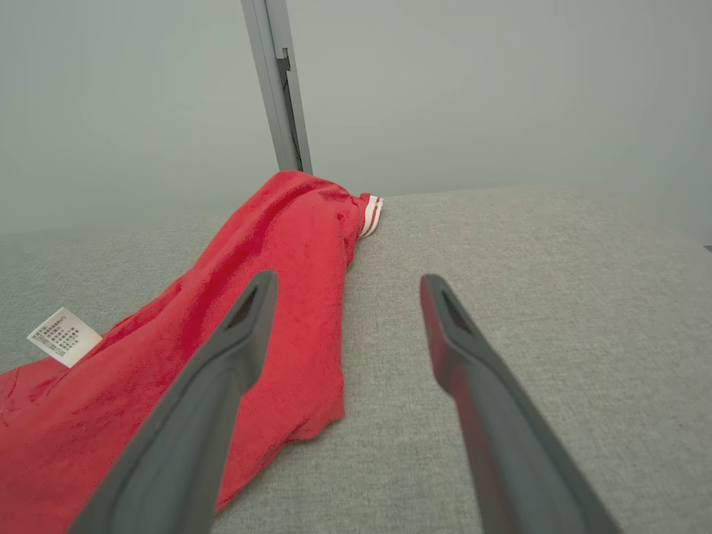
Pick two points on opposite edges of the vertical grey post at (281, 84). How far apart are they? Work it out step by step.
Real size: about 6.5 cm
Endpoints: (260, 89), (297, 81)
Size in the image = sqrt((297 - 260)^2 + (89 - 81)^2) = 38 px
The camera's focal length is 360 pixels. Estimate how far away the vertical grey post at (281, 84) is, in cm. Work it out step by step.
Depth = focal length * real size / size in the image = 360 * 6.5 / 38 = 61.6 cm
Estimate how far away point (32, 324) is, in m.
0.29
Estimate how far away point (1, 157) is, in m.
0.70
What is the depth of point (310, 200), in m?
0.33
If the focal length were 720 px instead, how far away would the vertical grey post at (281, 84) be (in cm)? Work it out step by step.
Depth = focal length * real size / size in the image = 720 * 6.5 / 38 = 123.2 cm
